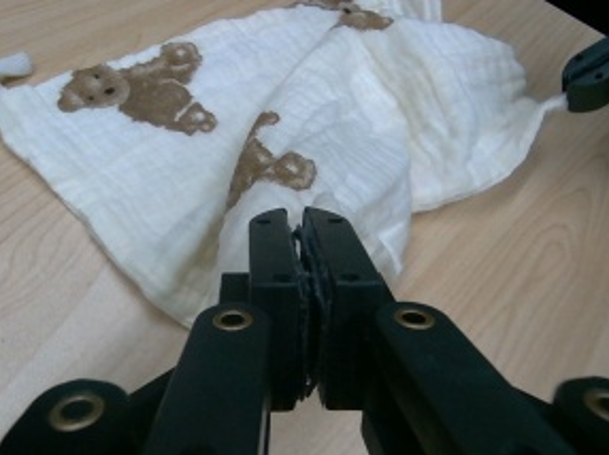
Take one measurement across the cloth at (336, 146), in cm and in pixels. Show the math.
Physical size ≈ 24.3 cm
Edges: (61, 197), (562, 105)
Apparent size = √((562 − 61)² + (197 − 105)²) = 509 px
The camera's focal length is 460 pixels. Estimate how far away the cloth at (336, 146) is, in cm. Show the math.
Distance from the camera = focal length × physical size ÷ apparent size = 460 × 24.3 ÷ 509 = 22.0 cm
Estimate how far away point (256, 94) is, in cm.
24.6
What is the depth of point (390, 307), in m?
0.080
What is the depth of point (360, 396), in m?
0.086
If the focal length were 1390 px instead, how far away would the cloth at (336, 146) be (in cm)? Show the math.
Distance from the camera = focal length × physical size ÷ apparent size = 1390 × 24.3 ÷ 509 = 66.4 cm
